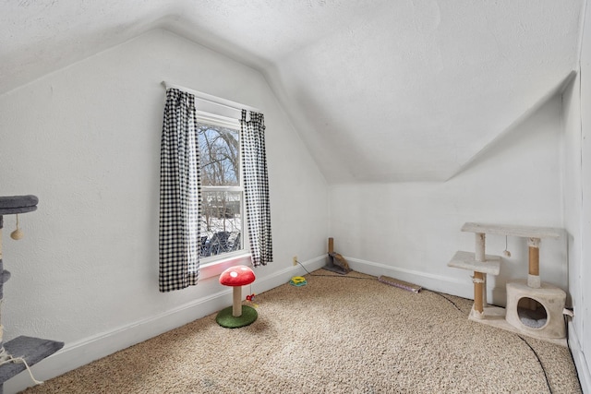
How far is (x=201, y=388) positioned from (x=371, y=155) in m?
2.46

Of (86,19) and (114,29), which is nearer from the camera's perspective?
(86,19)

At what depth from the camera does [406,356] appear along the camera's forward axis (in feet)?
5.45

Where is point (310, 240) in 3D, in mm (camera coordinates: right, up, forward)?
(195, -556, 3324)

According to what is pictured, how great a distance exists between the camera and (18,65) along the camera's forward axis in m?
1.20

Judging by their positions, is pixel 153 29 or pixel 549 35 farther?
pixel 153 29

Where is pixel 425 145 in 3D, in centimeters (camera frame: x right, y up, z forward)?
(122, 49, 243)

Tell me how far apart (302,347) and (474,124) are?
2162mm

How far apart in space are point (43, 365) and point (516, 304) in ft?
10.3

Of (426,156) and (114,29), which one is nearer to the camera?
(114,29)

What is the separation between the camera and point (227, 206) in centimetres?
253

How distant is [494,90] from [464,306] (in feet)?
5.94

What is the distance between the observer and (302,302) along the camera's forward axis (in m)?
2.48

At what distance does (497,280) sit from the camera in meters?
2.35

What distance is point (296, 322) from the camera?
2.12 m

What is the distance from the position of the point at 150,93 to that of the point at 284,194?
5.24 ft

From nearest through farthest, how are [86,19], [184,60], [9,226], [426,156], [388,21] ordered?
[86,19], [9,226], [388,21], [184,60], [426,156]

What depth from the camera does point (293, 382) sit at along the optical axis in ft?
4.79

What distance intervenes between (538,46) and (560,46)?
111 mm

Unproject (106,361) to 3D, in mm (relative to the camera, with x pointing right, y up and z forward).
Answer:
(-1202, -1046, 1650)

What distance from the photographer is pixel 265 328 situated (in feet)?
6.65

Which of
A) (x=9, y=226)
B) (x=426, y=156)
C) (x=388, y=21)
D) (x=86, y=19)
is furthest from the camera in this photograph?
(x=426, y=156)

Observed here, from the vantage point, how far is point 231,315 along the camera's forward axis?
219 cm
